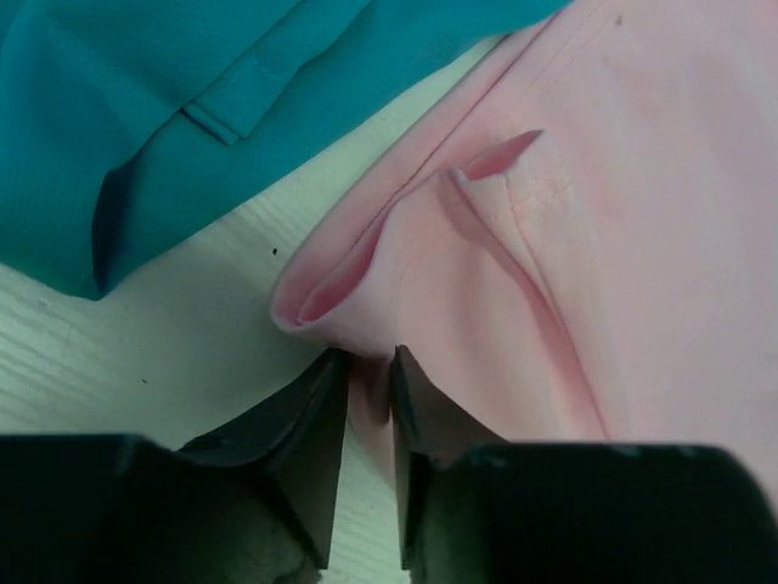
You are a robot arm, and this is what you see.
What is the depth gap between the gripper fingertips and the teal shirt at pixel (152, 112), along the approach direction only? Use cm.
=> 2 centimeters forward.
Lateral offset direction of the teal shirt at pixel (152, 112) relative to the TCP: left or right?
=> Left, judging by the image.
